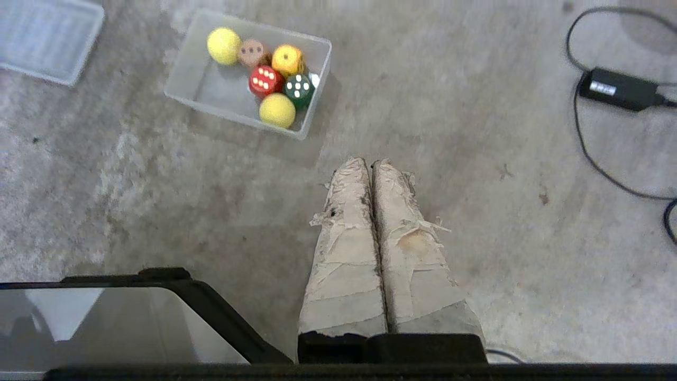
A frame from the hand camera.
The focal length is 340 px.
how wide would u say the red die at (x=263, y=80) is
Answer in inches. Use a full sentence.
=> From the image, the width of the red die at (x=263, y=80) is estimated at 2.4 in.
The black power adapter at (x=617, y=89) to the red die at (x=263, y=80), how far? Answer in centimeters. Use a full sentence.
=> The segment joining the black power adapter at (x=617, y=89) and the red die at (x=263, y=80) has a length of 63.3 cm.
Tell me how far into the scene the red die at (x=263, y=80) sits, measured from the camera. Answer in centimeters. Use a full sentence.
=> The red die at (x=263, y=80) has a depth from the camera of 61.7 cm.
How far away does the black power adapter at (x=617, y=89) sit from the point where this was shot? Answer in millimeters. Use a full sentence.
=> From the lens, the black power adapter at (x=617, y=89) is about 598 mm away.
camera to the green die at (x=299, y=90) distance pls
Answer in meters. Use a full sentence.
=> Relative to the camera, the green die at (x=299, y=90) sits at a depth of 0.609 m.
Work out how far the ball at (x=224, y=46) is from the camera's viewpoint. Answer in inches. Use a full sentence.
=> Relative to the camera, the ball at (x=224, y=46) sits at a depth of 24.7 in.
